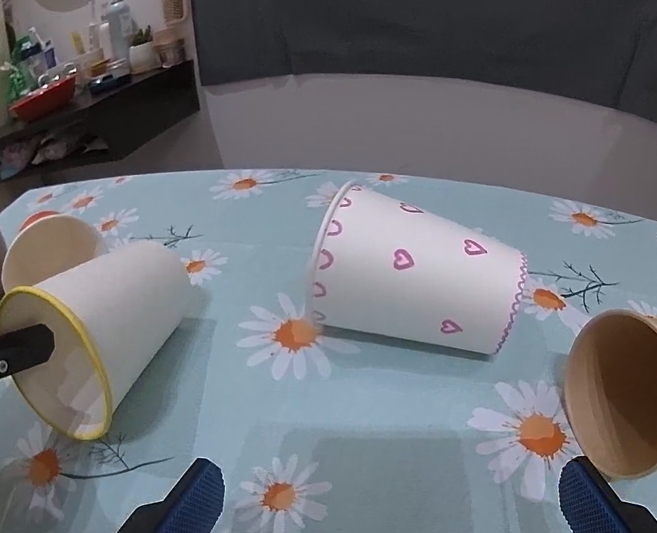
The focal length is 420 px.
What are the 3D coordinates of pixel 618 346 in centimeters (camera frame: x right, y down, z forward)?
(12.5, 3.0, 14.8)

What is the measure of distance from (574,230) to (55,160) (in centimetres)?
100.8

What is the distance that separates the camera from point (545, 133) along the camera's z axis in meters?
0.74

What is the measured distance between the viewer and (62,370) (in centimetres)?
17.1

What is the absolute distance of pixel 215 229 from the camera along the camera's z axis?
0.32 meters

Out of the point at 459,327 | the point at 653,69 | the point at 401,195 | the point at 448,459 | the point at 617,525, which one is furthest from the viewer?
the point at 653,69

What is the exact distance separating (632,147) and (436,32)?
46.1cm

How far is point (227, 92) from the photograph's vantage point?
91.1cm

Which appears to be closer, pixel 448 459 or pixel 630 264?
pixel 448 459

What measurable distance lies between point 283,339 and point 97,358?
0.10 m

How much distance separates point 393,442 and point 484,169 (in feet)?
2.57

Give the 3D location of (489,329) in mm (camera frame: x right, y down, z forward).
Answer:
(69, 26, 169)

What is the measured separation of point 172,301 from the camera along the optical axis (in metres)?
0.20

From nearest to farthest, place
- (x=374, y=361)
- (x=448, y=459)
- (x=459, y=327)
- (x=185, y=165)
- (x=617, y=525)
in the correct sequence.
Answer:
(x=617, y=525), (x=448, y=459), (x=459, y=327), (x=374, y=361), (x=185, y=165)

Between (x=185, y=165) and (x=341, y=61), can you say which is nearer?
(x=341, y=61)

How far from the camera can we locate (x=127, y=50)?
85.3 cm

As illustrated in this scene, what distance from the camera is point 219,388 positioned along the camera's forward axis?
19.3 cm

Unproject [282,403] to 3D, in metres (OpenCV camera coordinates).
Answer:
(-0.022, 0.061, 0.183)

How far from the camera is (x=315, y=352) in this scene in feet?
0.68

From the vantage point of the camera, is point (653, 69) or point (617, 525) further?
point (653, 69)

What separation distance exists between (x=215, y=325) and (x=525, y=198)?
0.894ft

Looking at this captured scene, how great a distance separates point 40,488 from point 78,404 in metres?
0.05

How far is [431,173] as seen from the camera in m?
0.88
